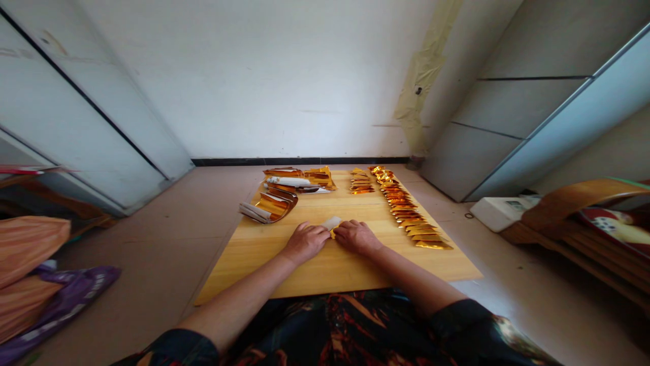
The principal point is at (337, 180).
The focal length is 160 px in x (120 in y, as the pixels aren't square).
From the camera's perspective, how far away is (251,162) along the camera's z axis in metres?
1.81

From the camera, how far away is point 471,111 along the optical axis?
1.18 meters

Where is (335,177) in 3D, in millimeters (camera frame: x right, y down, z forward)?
(-8, -18, 709)

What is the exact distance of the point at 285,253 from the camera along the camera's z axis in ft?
1.14

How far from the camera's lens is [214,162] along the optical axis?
177.5cm

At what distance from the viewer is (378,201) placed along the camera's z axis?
58.0 centimetres

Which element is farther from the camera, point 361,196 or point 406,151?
point 406,151

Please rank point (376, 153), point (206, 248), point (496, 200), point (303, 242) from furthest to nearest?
1. point (376, 153)
2. point (496, 200)
3. point (206, 248)
4. point (303, 242)

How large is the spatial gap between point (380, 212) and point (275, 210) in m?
0.34

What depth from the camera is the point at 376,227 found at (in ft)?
1.55

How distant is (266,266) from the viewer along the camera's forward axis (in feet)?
1.05

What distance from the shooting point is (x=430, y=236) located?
445 millimetres

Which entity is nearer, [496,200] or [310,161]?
[496,200]

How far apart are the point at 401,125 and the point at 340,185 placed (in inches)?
55.70

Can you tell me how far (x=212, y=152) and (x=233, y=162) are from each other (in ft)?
0.74

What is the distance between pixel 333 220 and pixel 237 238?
10.48 inches

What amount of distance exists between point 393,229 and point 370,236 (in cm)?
11.9

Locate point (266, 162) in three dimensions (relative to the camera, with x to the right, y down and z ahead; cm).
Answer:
(-79.9, -27.4, 180.5)

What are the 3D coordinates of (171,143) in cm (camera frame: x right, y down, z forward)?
(-150.0, -44.7, 144.7)

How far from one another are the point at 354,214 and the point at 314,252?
203 millimetres

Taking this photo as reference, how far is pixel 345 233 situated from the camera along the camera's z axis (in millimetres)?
389

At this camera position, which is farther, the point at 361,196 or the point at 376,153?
the point at 376,153

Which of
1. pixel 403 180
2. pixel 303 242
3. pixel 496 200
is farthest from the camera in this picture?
pixel 403 180
